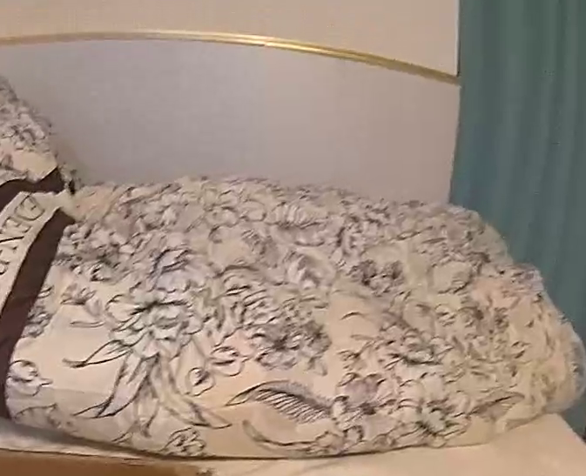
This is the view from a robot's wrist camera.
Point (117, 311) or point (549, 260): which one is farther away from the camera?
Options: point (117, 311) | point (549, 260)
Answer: point (549, 260)
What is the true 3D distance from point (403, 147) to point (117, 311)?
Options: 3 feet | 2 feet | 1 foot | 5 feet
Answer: 3 feet
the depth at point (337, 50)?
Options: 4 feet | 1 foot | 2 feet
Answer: 4 feet
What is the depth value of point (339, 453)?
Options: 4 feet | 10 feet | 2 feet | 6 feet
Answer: 2 feet
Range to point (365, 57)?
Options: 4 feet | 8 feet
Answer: 4 feet
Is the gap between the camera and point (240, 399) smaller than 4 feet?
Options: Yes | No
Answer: Yes
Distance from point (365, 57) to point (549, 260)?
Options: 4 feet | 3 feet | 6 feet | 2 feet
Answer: 3 feet
